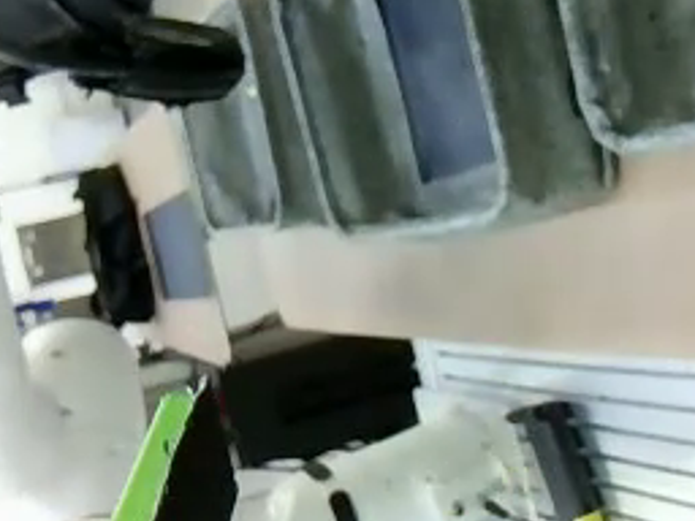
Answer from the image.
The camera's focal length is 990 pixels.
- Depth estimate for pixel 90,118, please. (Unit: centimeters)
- 565.4 cm.
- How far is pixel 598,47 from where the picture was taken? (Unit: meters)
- 0.440 m.
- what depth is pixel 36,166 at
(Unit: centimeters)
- 562.5 cm.
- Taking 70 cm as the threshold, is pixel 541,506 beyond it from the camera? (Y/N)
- Y.
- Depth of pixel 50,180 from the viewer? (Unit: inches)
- 225.8 in.
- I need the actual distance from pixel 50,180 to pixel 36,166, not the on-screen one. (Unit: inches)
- 5.5 in.
